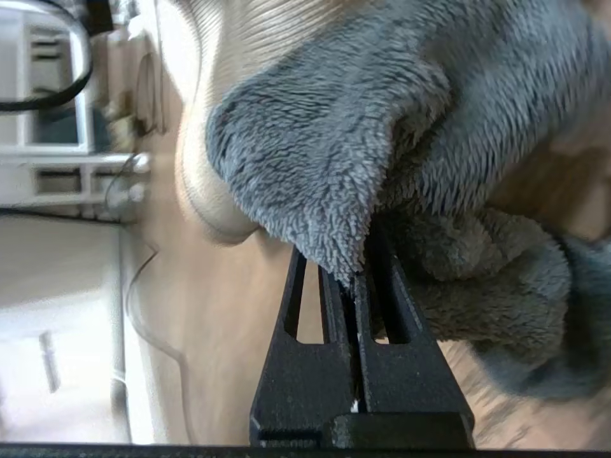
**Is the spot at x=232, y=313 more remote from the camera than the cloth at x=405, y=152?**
yes

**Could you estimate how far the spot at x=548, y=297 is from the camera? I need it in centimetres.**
Its depth is about 13.9 centimetres.

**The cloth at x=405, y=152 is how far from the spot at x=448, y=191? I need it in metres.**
0.017 metres or so.

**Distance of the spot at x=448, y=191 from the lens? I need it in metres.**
Looks like 0.116 metres.

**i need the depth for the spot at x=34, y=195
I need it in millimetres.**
It's 1232 millimetres away.

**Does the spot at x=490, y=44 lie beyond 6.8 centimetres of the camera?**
yes

